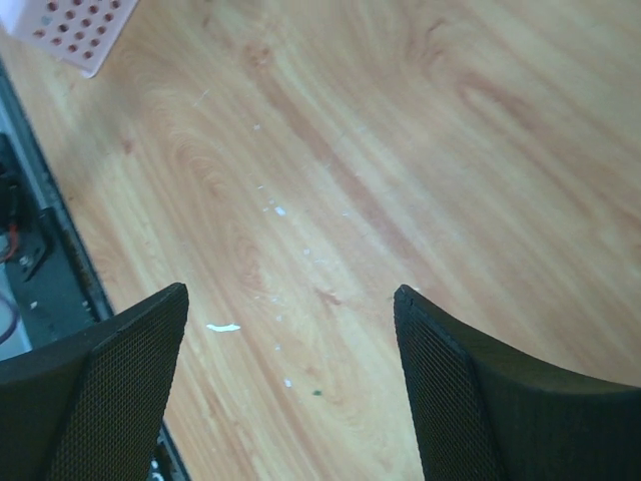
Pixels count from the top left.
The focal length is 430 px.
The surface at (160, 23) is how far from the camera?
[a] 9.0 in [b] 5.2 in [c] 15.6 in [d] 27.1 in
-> [c] 15.6 in
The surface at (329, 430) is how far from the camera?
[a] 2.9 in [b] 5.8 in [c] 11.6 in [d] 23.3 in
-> [c] 11.6 in
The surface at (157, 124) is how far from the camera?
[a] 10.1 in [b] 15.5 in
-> [b] 15.5 in
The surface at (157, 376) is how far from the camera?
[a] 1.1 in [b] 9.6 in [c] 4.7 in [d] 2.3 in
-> [c] 4.7 in
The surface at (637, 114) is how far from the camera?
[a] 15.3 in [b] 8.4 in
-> [b] 8.4 in
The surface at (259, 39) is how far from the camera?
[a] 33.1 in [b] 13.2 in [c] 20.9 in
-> [b] 13.2 in
